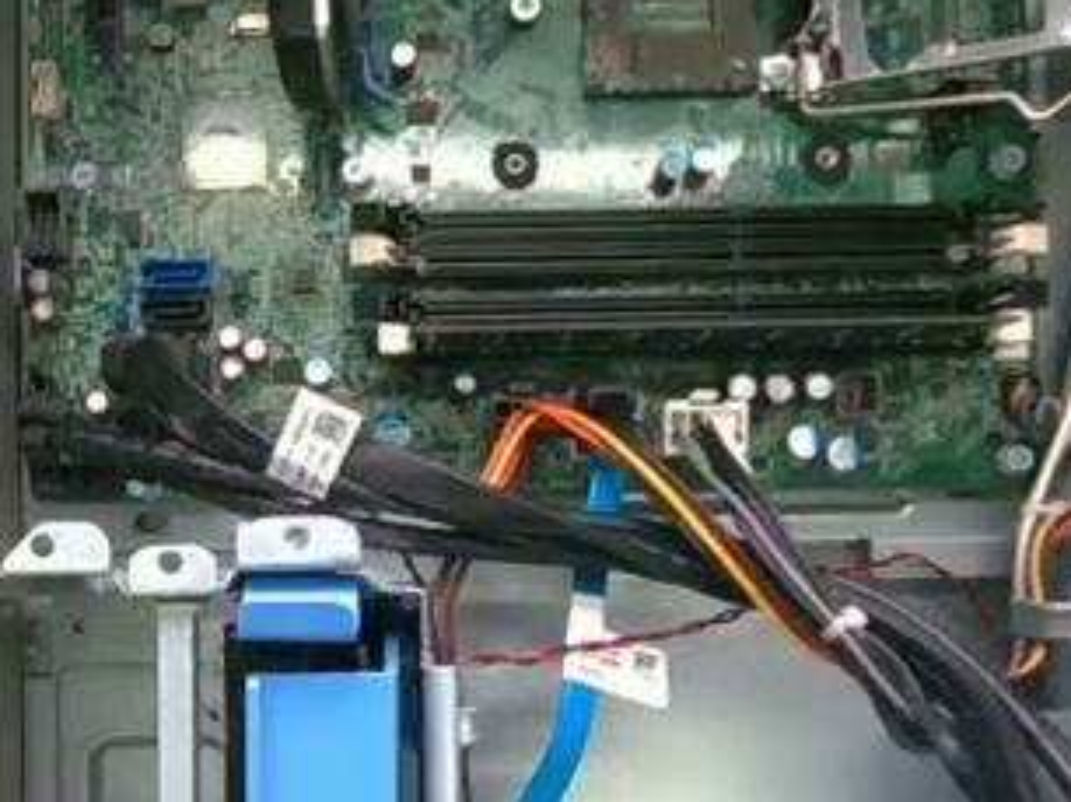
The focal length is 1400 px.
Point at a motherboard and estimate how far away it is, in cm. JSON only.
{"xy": [470, 15], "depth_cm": 33.8}
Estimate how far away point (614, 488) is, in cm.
29.5
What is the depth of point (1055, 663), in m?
0.309
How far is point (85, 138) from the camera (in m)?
0.339
